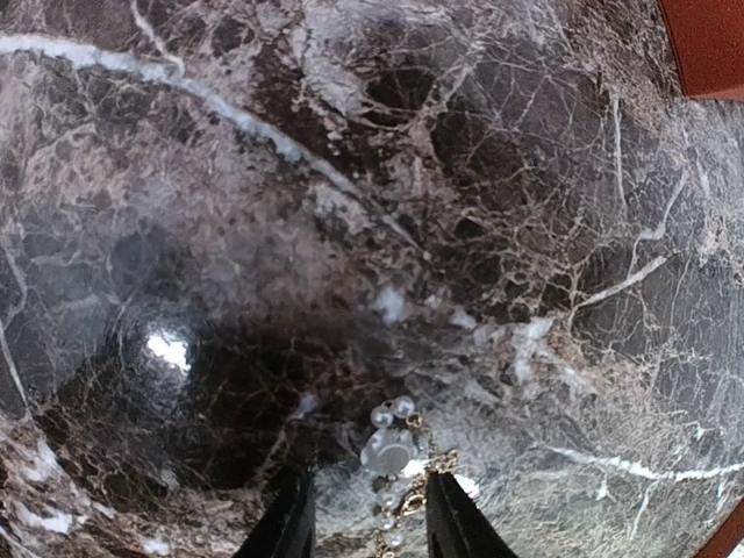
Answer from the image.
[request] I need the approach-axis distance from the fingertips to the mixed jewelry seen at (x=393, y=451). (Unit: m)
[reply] About 0.011 meters, forward only.
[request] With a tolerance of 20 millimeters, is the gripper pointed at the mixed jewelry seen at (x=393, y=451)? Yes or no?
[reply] Yes.
